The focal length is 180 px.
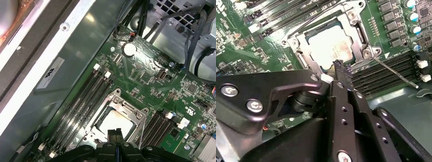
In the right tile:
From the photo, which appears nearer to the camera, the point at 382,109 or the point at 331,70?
the point at 382,109

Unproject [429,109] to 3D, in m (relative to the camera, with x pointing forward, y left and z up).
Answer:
(0.189, -0.115, -0.031)

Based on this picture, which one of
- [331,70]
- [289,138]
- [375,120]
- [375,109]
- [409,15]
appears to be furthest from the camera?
[409,15]

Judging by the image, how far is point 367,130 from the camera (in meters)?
0.089

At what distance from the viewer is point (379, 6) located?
182mm

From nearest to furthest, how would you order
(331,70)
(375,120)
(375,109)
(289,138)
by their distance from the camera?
(289,138)
(375,120)
(375,109)
(331,70)

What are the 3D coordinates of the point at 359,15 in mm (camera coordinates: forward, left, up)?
(185, -37, 68)

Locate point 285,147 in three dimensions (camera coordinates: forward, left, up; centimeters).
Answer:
(6.4, 1.4, -2.4)

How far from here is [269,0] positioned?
17.9 centimetres

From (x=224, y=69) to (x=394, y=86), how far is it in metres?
0.220

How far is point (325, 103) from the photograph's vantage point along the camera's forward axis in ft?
0.364

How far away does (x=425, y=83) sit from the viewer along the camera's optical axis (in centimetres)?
21.9

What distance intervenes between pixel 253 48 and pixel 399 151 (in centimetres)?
18.7

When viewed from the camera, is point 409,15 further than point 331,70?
Yes

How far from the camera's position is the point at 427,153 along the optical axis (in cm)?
9.2

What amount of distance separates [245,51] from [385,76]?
17.5cm

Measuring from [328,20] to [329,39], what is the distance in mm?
20

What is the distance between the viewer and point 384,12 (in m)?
0.185

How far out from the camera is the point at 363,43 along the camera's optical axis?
0.656 ft

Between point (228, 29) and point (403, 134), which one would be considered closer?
point (403, 134)

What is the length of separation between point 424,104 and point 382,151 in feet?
0.503

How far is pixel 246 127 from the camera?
0.067 meters

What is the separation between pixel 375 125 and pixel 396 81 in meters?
0.148
